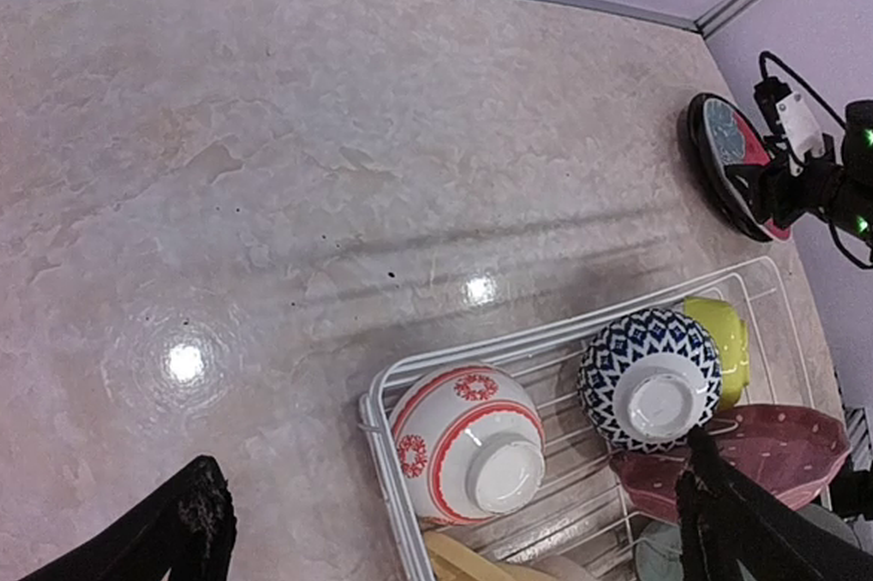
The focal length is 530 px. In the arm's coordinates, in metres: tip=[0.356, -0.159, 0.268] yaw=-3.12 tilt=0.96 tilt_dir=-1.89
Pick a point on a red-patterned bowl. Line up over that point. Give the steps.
Red-patterned bowl: at (467, 426)
Going straight down, the gripper lands at: (276, 455)
Gap right in the picture ~ 0.093 m
Gap up in the picture ~ 0.020 m
Picture right, in the arm's axes = (cos(yaw), sin(yaw)) = (cos(-3.12), sin(-3.12)) = (-1.000, -0.022)
Picture up, in the arm's axes = (-sin(yaw), cos(yaw)) = (0.022, -1.000)
Move = gap right * picture right + gap up * picture up = 0.093 * (-1.000, -0.022) + 0.020 * (0.022, -1.000) = (-0.093, -0.022) m
Target = tip + move = (0.356, -0.159) + (-0.093, -0.022) = (0.263, -0.181) m
Length of the move = sqrt((-0.093)**2 + (-0.022)**2) = 0.096 m
Lined up before the move (within 0.02 m)? 0.096 >= 0.02, so no
